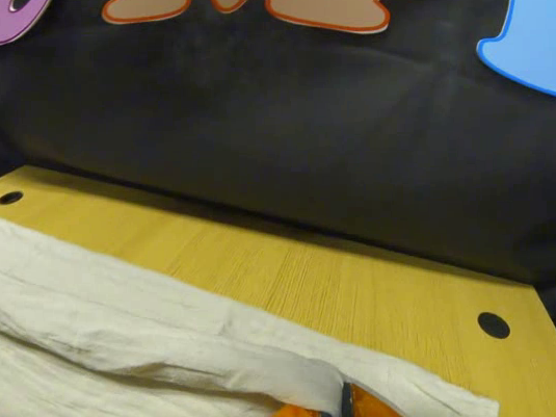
**Question:** Say whether the surface at column 142, row 162 sits closer to the lens than the surface at column 115, row 180 does. Return JSON.
**Answer:** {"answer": true}

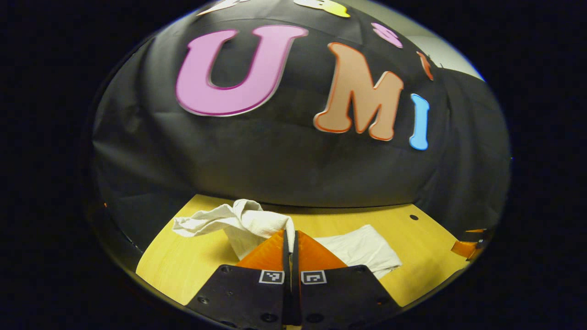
**Question:** Say whether the surface at column 391, row 220 sits closer to the lens than the surface at column 229, row 223 does. Return JSON.
**Answer:** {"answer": false}

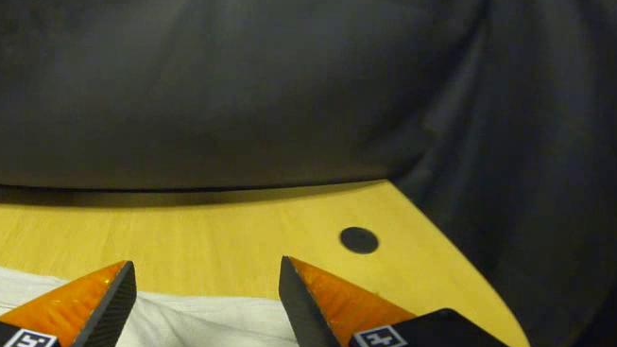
**Question:** Say whether the surface at column 252, row 54 sits closer to the lens than the surface at column 338, row 53 does. Return JSON.
**Answer:** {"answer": true}

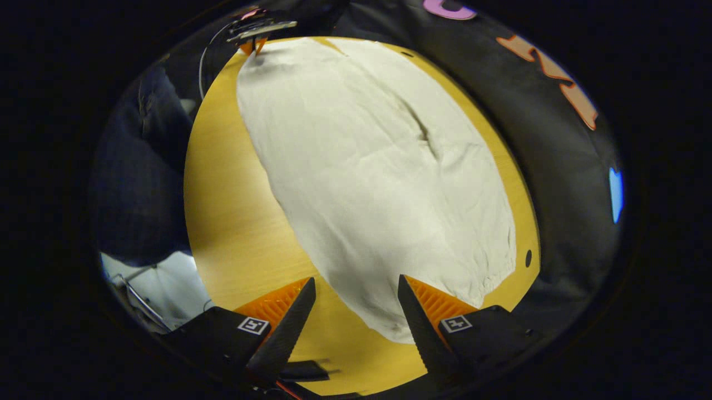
**Question:** Say whether the surface at column 475, row 123 sits closer to the lens than the surface at column 205, row 193 does. Return JSON.
**Answer:** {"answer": false}

